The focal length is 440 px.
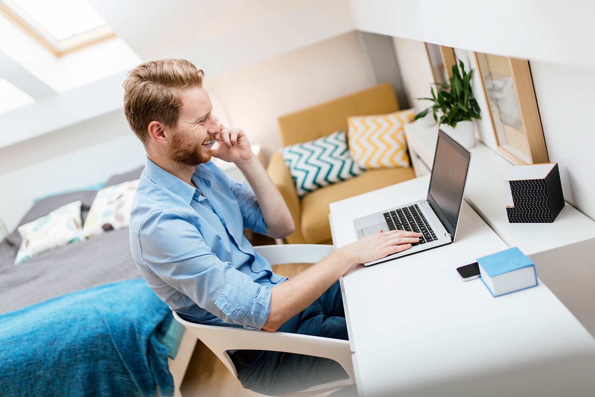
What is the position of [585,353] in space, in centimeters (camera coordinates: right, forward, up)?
(48, 73, -26)

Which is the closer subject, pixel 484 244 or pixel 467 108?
pixel 484 244

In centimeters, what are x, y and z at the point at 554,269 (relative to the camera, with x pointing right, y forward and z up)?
(59, 100, -16)

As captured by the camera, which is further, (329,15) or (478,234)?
(329,15)

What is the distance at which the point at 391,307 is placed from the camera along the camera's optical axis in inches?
39.4

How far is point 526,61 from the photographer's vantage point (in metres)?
1.19

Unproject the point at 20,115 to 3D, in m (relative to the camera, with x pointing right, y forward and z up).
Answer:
(-1.97, 3.12, 0.59)

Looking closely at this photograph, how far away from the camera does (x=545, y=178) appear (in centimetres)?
105

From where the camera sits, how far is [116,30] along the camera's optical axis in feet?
7.95

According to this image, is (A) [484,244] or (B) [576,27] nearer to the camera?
(B) [576,27]

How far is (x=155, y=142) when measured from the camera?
126 centimetres

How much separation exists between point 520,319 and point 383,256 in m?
0.41

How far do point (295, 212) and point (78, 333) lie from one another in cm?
124

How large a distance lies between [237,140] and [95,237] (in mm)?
1742

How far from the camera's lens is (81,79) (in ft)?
10.3

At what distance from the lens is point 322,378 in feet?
3.93

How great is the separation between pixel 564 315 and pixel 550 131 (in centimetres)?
59

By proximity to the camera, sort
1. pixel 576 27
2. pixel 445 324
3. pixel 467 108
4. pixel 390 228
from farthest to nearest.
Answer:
pixel 467 108
pixel 390 228
pixel 445 324
pixel 576 27

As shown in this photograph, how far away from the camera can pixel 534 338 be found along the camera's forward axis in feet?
2.57

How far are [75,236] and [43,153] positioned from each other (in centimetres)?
108

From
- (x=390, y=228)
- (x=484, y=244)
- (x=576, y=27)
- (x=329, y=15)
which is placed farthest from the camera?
(x=329, y=15)

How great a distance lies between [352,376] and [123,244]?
180cm

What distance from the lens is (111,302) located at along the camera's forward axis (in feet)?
5.84
